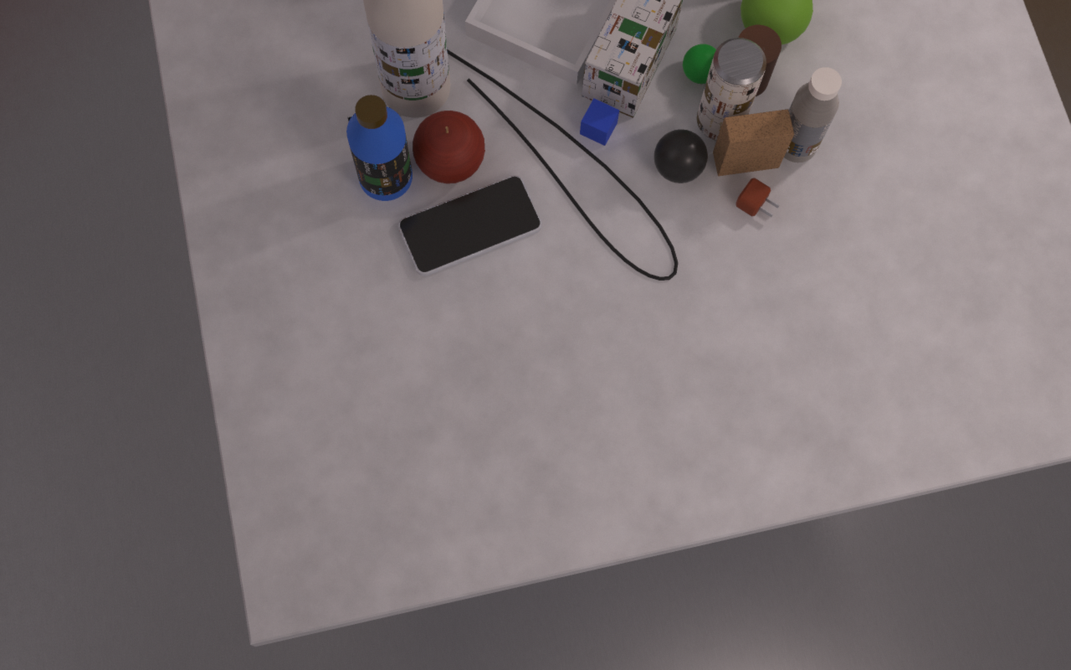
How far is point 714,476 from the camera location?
1315 mm

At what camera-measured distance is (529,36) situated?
1.458 meters

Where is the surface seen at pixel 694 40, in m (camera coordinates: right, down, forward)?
(0.177, -0.328, 1.464)

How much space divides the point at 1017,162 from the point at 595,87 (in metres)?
0.465

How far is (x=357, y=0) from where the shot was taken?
1.472m

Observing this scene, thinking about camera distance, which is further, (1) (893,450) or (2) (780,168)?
(2) (780,168)

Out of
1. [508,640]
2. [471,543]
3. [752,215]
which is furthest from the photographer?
[508,640]

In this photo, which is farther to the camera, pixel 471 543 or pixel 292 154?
pixel 292 154

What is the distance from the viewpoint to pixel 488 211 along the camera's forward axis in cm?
138.9

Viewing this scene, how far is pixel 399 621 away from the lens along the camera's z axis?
7.000 ft

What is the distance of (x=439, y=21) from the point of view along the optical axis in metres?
1.285

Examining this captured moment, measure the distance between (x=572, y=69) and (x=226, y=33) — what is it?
388 mm

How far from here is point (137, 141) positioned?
2.382 m

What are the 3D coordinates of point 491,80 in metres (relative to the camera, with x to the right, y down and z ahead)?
(-0.048, -0.279, 1.442)

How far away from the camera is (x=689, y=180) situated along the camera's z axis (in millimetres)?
1384

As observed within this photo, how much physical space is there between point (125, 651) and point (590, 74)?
1286 millimetres

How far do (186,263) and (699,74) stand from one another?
3.961ft

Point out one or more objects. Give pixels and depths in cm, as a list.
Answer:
- box (629,52): 137.0 cm
- block (599,121): 139.8 cm
